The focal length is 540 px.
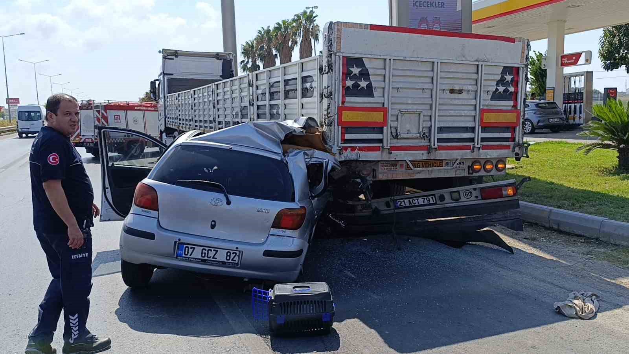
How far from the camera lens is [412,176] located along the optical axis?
658 centimetres

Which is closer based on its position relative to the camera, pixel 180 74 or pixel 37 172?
pixel 37 172

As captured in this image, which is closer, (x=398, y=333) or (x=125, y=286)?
(x=398, y=333)

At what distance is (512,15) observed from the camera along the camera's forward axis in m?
21.7

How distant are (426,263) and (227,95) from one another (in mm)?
6027

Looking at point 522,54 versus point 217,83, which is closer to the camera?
point 522,54

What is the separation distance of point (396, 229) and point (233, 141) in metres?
2.38

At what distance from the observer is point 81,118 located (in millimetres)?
20688

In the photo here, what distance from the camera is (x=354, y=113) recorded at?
604cm

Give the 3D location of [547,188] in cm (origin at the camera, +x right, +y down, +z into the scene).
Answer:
(408, 20, 949)

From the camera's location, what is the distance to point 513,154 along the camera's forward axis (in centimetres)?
689

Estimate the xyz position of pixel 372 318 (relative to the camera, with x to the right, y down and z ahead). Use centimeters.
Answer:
(47, 116, 446)

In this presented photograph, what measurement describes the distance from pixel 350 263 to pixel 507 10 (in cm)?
1858

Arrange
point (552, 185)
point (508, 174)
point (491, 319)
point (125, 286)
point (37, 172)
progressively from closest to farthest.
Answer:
point (37, 172) < point (491, 319) < point (125, 286) < point (552, 185) < point (508, 174)

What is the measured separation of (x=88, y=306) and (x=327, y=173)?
2.62 metres

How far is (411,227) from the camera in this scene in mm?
6465

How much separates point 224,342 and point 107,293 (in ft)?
5.57

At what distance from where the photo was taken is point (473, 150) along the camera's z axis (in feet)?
21.9

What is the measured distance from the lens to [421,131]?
638 centimetres

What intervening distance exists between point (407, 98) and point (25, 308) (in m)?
4.42

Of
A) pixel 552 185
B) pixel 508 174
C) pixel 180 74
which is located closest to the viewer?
pixel 552 185

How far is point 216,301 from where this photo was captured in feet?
15.9

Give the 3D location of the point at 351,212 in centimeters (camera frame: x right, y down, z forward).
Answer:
(44, 43, 652)
